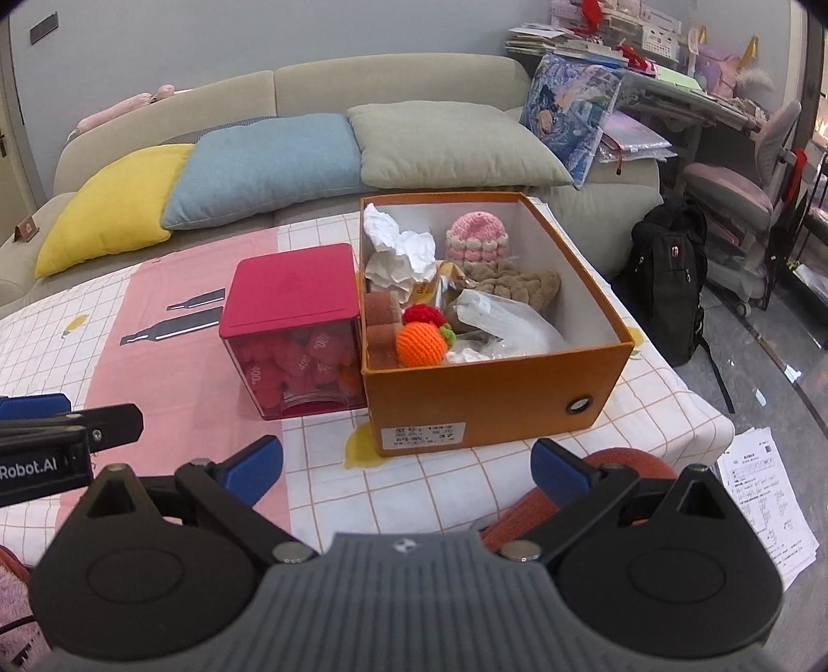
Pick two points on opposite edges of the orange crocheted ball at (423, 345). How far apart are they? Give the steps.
True size ≈ 4.1 cm
Edge pixels: (395, 345), (446, 345)
Size in pixels = 446 − 395 = 51 px
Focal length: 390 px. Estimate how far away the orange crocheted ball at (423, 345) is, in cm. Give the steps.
Depth = focal length × true size / size in pixels = 390 × 4.1 / 51 = 31.4 cm
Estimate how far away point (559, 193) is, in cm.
80.5
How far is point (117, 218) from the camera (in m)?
0.600
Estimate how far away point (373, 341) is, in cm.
33.2
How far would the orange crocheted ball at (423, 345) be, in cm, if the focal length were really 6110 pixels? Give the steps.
Depth = focal length × true size / size in pixels = 6110 × 4.1 / 51 = 491.2 cm
